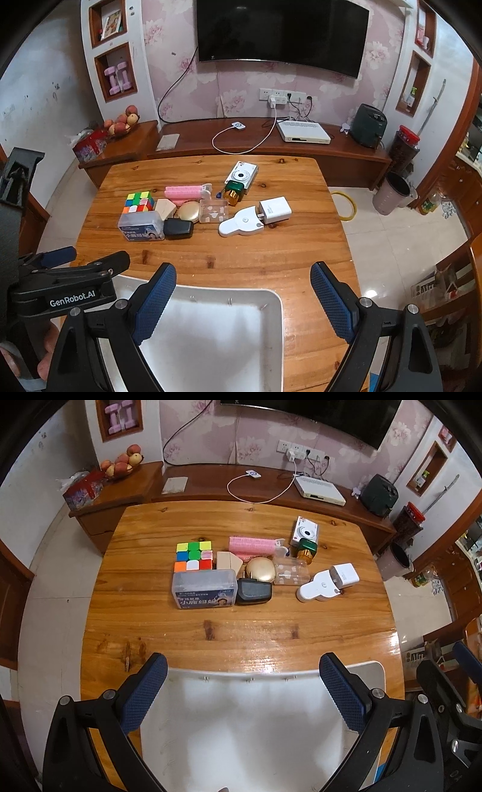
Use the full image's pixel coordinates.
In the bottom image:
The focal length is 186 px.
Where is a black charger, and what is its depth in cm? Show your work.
Pixel: (254, 592)
Edge pixels: (253, 603), (255, 579)
Size in the image = sqrt((255 - 253)^2 + (603 - 579)^2) = 24 px
True size: about 3.9 cm
Distance from the camera = focal length * true size / size in the image = 186 * 3.9 / 24 = 30.2 cm
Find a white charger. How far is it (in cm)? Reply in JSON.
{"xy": [345, 575], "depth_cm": 31.9}
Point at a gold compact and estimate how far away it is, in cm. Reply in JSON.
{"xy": [261, 573], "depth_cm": 30.3}
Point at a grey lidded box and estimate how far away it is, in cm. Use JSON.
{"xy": [203, 588], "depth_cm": 23.5}
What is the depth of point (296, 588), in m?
0.322
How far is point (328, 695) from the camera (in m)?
0.252
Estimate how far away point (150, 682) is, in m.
0.083
